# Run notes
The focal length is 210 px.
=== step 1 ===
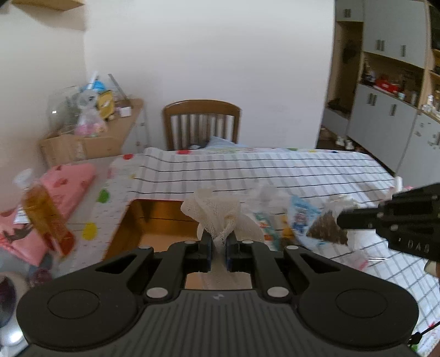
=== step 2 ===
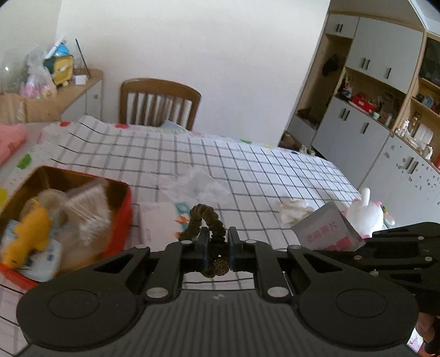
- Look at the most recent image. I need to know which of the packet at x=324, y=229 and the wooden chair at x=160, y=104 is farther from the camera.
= wooden chair
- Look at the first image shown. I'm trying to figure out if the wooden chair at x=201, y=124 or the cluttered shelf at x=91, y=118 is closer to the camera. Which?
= cluttered shelf
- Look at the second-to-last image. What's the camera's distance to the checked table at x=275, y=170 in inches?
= 23.2
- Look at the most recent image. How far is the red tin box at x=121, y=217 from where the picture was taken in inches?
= 9.1
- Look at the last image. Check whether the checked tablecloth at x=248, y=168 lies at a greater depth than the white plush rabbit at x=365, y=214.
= yes
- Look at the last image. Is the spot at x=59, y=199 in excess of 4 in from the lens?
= yes
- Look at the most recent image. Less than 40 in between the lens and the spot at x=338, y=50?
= no
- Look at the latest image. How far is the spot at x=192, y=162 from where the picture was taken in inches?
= 18.6
